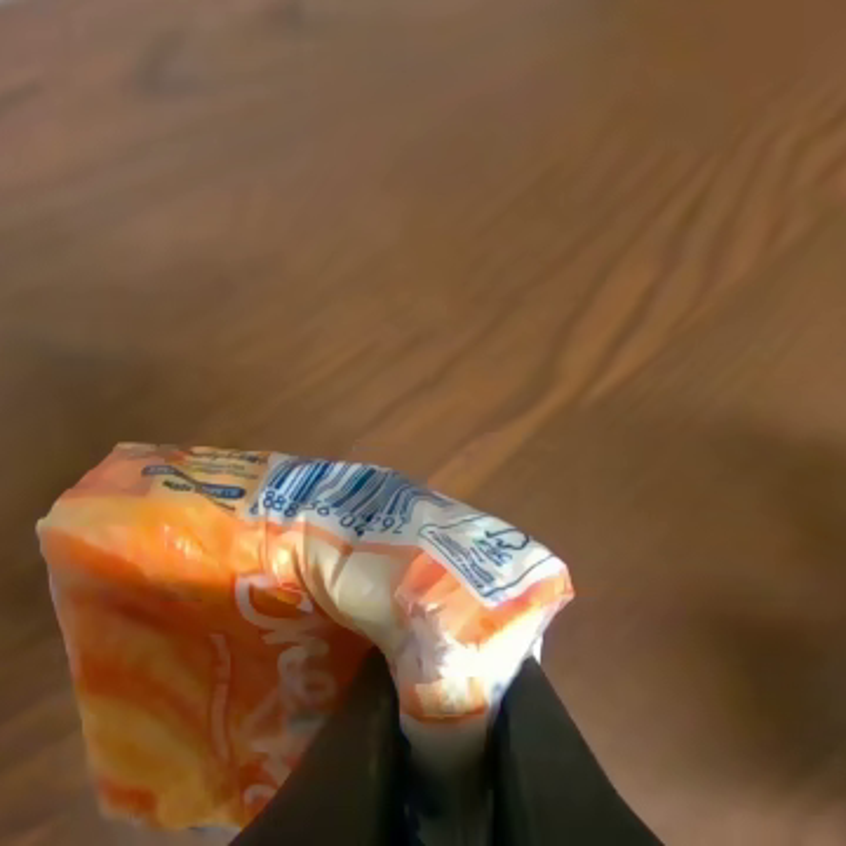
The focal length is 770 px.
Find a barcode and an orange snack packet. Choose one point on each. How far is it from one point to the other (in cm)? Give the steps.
Barcode: pixel (363, 494), depth ≈ 9.6 cm
Orange snack packet: pixel (243, 562), depth ≈ 9.0 cm
Difference across the image ≈ 1.5 cm
Depth difference = 9.6 - 9.0 = 0.6 cm
Straight-line distance = √(difference across the image² + depth difference²) = √(1.5² + 0.6²) = 1.6 cm
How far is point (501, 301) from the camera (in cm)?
35.2
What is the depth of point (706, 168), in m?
0.426
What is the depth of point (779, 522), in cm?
32.7
